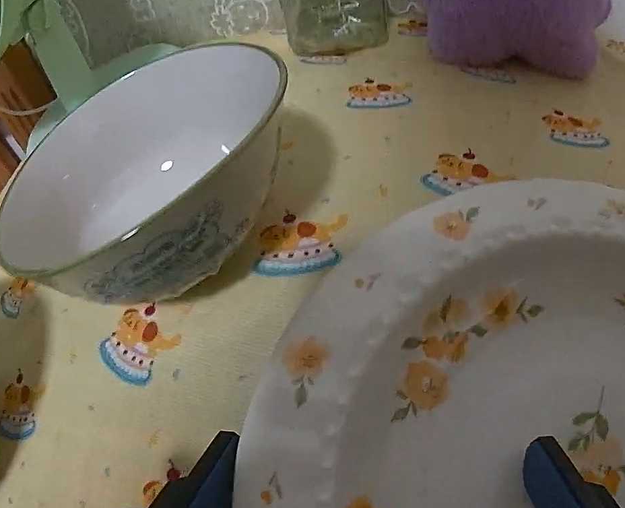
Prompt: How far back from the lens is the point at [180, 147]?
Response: About 185 millimetres

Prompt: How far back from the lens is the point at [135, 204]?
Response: About 185 millimetres

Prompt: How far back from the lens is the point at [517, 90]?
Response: About 222 millimetres

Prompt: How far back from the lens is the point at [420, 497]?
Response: About 97 millimetres

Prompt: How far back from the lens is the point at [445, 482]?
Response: About 100 millimetres

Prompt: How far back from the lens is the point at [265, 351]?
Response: About 149 millimetres

